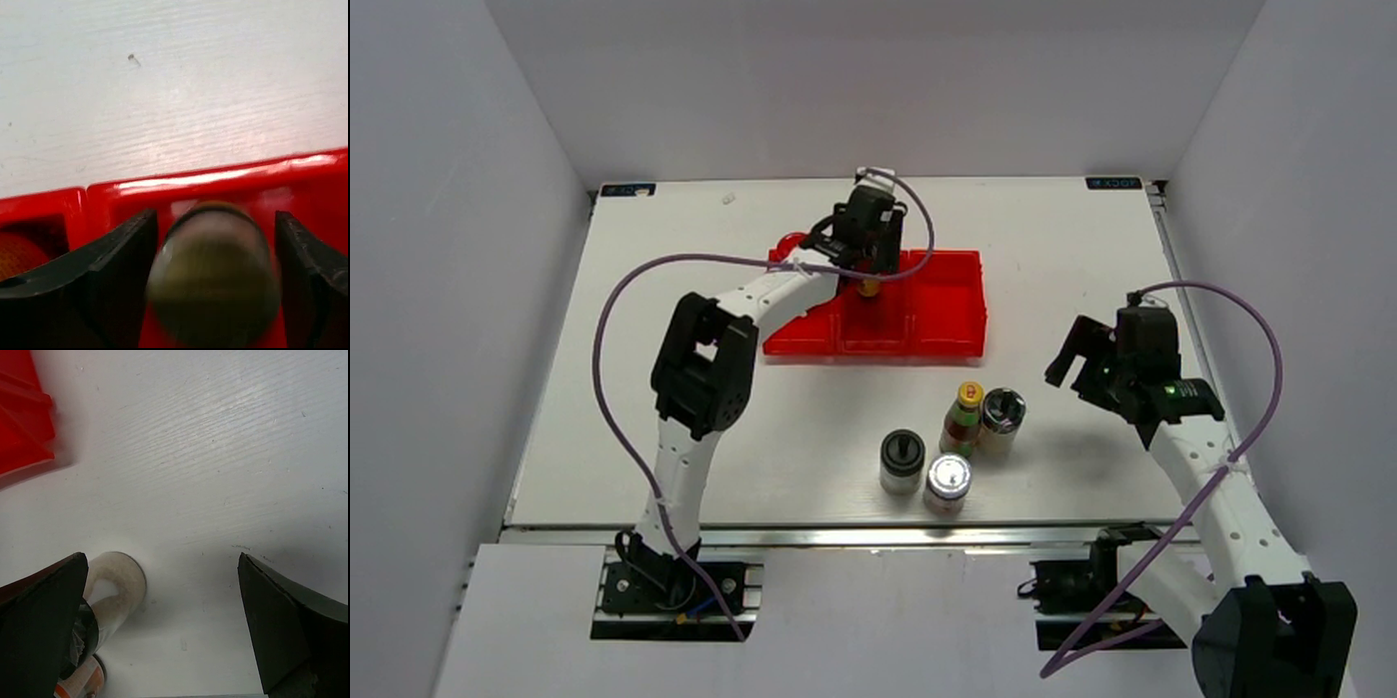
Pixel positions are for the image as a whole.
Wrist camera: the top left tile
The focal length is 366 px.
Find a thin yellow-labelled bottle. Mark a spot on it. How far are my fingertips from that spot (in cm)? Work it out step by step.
Where the fingertips would meet: pixel (214, 217), depth ≈ 14.9 cm
Thin yellow-labelled bottle: pixel (213, 286), depth ≈ 8.8 cm
Ahead = object depth - fingertip depth = 8.8 - 14.9 = -6.1 cm
Right of the fingertips ≈ 0.2 cm
Down from the fingertips ≈ 1.0 cm
Distance = √(ahead² + right² + down²) = √((-6.1)² + 0.2² + 1.0²) = 6.2 cm
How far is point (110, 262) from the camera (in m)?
0.096
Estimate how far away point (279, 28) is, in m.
0.233
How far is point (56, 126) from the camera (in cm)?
23.3
